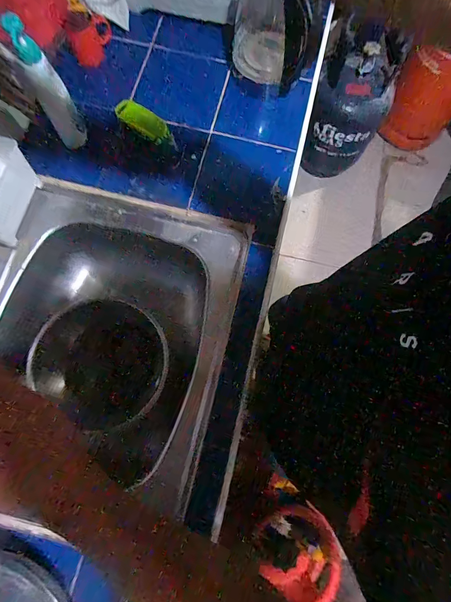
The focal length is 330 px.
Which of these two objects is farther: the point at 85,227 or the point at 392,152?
the point at 392,152

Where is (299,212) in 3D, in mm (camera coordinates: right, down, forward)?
(310, -369, 1390)

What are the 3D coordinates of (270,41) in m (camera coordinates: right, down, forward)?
(0.091, -0.529, 0.679)

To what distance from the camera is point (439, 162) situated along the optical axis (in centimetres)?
125.6

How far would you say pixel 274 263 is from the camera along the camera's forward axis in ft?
2.34

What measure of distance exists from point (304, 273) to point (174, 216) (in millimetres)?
809

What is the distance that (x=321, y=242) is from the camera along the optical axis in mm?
1448

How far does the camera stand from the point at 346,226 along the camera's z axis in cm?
143.3

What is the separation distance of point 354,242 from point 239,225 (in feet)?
2.98

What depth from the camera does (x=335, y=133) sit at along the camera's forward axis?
1181 mm

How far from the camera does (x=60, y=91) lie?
60.5 cm

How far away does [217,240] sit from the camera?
70.3 cm

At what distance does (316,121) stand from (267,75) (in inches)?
20.52

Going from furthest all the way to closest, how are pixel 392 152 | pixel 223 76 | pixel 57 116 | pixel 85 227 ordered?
pixel 392 152
pixel 223 76
pixel 85 227
pixel 57 116

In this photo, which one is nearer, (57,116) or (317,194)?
(57,116)

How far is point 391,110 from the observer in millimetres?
1039

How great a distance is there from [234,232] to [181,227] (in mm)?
113

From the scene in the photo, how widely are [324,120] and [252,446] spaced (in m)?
1.11

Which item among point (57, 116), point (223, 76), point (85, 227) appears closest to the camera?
point (57, 116)

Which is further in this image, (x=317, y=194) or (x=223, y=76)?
(x=317, y=194)

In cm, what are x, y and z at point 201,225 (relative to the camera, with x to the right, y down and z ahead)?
(-4.9, -15.7, 69.6)

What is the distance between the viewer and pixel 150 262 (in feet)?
2.42

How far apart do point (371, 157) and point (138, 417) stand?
1239 mm
